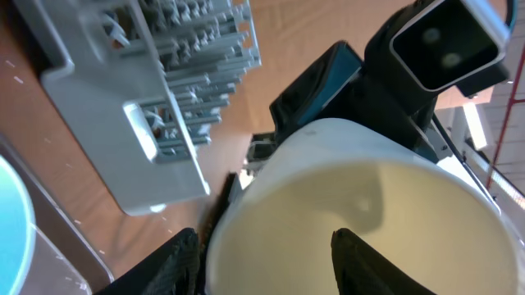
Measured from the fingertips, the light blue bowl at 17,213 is 0.144 m away.
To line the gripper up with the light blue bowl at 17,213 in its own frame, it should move 0.135 m left and 0.024 m down.
